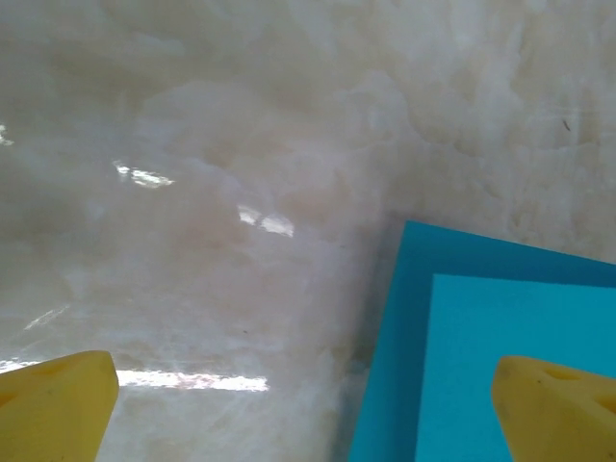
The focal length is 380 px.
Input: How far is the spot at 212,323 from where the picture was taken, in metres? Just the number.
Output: 0.148
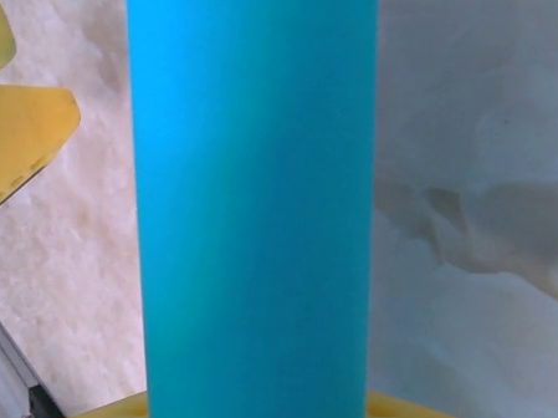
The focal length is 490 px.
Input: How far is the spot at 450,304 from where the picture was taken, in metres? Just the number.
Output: 0.137
